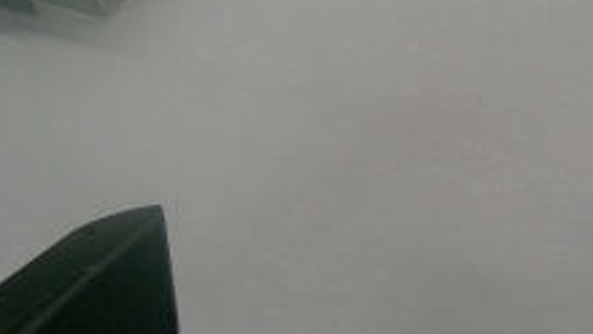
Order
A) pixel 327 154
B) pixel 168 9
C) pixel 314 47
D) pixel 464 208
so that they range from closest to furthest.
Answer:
pixel 464 208 → pixel 327 154 → pixel 314 47 → pixel 168 9

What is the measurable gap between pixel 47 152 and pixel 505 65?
6.12 inches

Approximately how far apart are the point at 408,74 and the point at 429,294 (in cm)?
8.2

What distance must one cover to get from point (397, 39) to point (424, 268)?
0.091m

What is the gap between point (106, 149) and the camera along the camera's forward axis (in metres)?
0.206

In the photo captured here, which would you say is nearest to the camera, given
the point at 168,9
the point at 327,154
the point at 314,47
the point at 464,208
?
the point at 464,208

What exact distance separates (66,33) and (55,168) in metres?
0.064

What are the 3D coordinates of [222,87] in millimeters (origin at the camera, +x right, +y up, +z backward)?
(-24, 27, -213)

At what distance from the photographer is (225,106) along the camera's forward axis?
208 mm

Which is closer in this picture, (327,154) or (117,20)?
(327,154)

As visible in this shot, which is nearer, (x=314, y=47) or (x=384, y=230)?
(x=384, y=230)

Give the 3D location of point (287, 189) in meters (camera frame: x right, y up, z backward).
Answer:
(-0.002, -0.007, -0.183)

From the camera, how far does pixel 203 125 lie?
0.669 feet

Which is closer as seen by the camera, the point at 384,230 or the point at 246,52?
the point at 384,230

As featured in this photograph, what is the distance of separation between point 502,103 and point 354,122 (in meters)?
0.050

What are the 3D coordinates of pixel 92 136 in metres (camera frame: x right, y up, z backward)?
(-0.066, 0.010, -0.210)

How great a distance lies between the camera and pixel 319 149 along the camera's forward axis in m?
0.190

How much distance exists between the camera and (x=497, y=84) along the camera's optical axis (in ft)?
0.630

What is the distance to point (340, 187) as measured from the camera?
0.591 ft

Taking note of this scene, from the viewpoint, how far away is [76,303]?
0.070m

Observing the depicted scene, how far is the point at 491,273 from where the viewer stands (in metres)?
0.155

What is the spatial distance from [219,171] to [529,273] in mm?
100

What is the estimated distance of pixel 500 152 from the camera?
177mm
